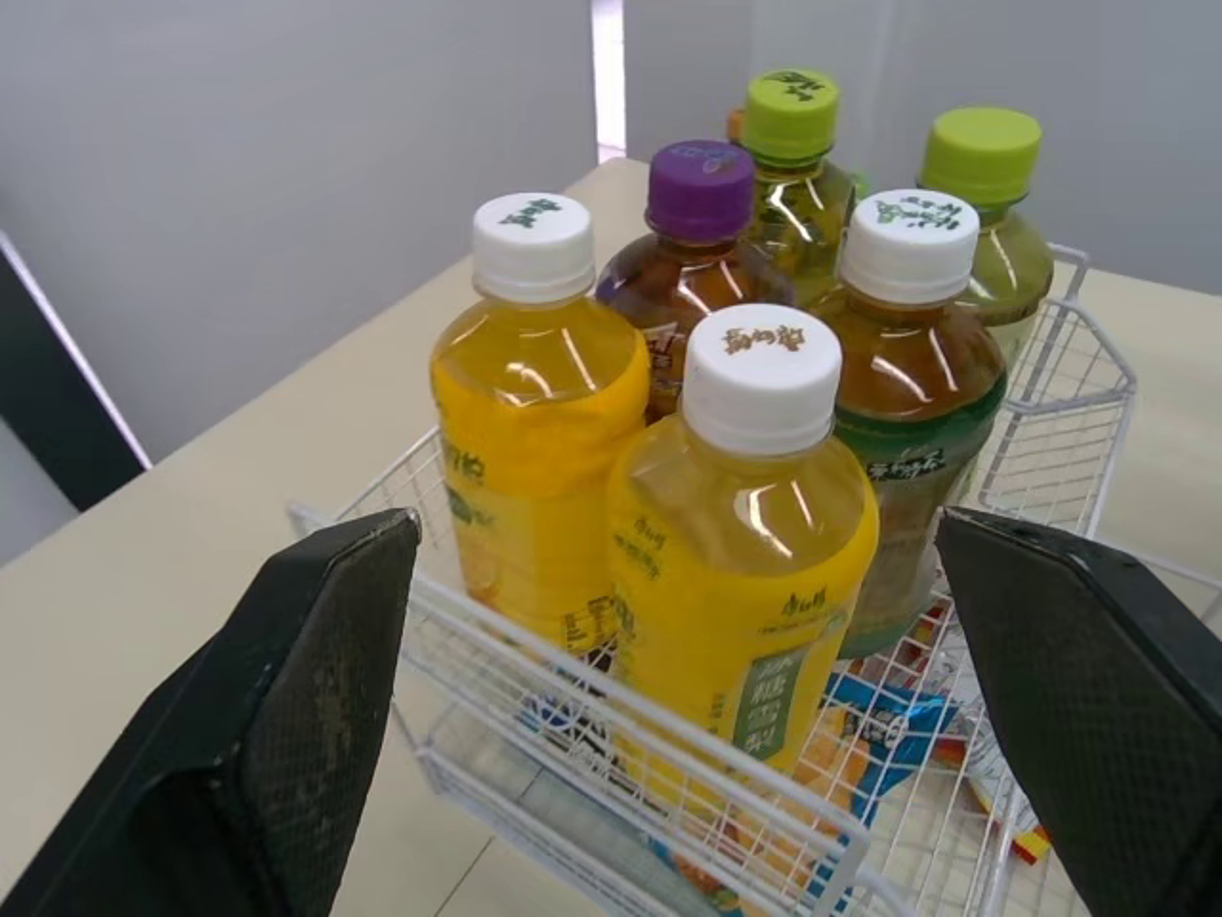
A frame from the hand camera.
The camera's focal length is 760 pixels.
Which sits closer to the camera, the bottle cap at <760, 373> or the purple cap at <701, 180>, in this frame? bottle cap
